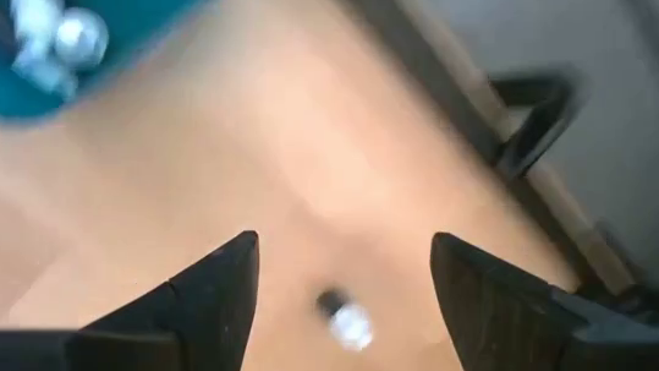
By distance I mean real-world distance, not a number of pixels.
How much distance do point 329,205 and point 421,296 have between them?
0.098 metres

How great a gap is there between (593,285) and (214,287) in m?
0.358

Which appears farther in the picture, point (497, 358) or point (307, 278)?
point (307, 278)

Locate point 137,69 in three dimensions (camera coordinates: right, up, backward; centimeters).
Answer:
(-9.4, 5.7, -19.0)

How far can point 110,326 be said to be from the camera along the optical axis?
52 mm

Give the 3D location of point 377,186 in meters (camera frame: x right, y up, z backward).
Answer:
(0.029, -0.001, -0.248)

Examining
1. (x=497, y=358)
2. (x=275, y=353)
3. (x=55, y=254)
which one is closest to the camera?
(x=497, y=358)

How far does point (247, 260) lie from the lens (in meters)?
0.084

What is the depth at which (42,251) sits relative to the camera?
0.186 meters

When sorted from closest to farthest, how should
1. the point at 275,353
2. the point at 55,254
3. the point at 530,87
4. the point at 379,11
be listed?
the point at 55,254
the point at 379,11
the point at 275,353
the point at 530,87

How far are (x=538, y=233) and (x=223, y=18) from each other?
26.5cm

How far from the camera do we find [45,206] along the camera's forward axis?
0.184 metres

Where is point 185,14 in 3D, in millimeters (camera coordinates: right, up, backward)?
(-72, 85, -193)

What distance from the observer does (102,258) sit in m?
0.197

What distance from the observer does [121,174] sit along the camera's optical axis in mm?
194

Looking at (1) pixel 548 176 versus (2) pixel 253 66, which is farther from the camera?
(1) pixel 548 176

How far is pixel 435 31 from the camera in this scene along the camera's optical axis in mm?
227

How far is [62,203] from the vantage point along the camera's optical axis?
0.186m

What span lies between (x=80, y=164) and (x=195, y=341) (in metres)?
0.166

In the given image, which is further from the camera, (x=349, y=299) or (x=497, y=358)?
(x=349, y=299)

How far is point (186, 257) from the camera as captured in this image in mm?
212

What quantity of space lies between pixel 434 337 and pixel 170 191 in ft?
0.677

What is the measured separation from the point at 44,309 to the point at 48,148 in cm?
8.1
